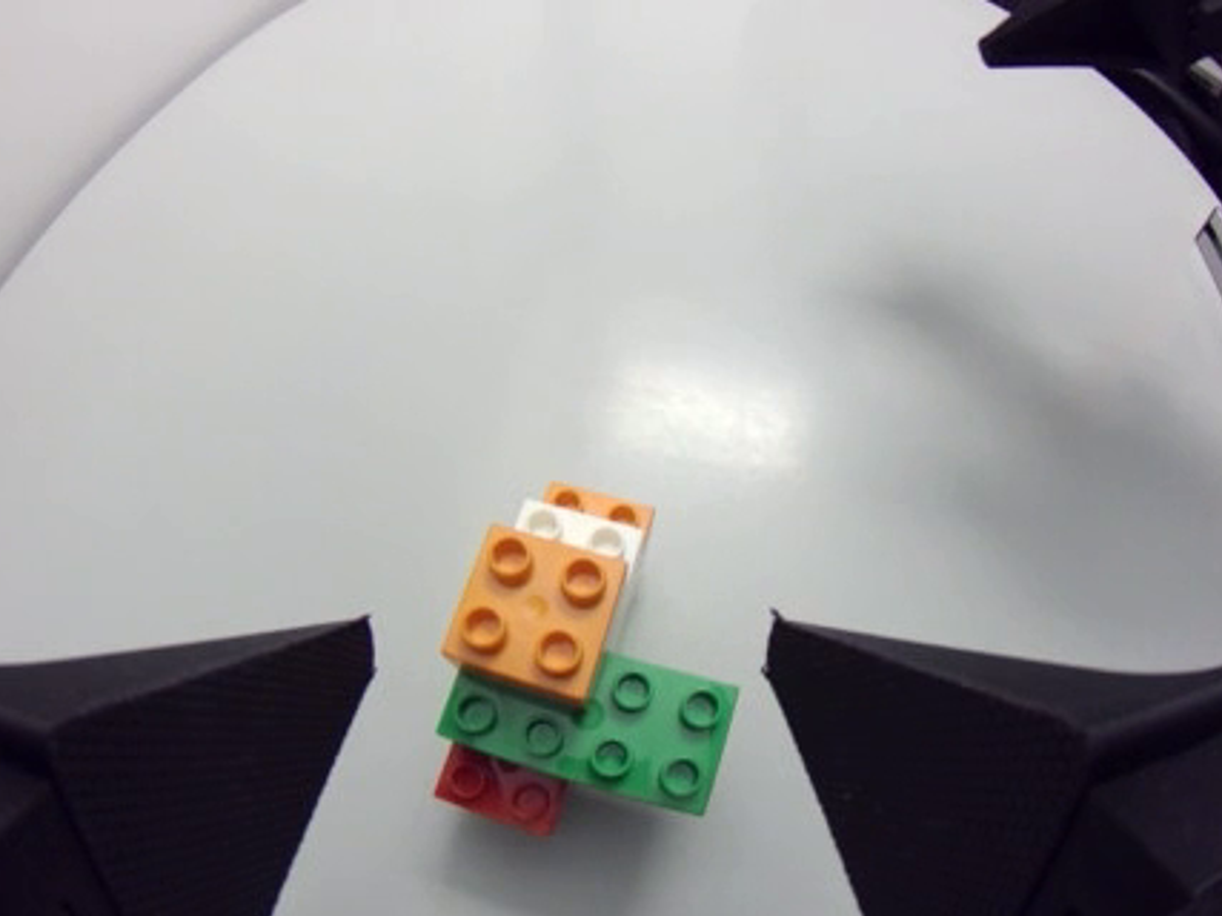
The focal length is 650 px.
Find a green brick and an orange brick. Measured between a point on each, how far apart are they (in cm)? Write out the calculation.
Green brick: pixel (636, 745), depth ≈ 13.4 cm
Orange brick: pixel (533, 614), depth ≈ 13.1 cm
Gap across the image ≈ 3.8 cm
Depth gap = 13.4 - 13.1 = 0.3 cm
Straight-line distance = √(gap across the image² + depth gap²) = √(3.8² + 0.3²) = 3.8 cm
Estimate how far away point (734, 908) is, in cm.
15.8
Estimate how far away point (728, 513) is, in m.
0.22
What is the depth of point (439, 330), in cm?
26.8
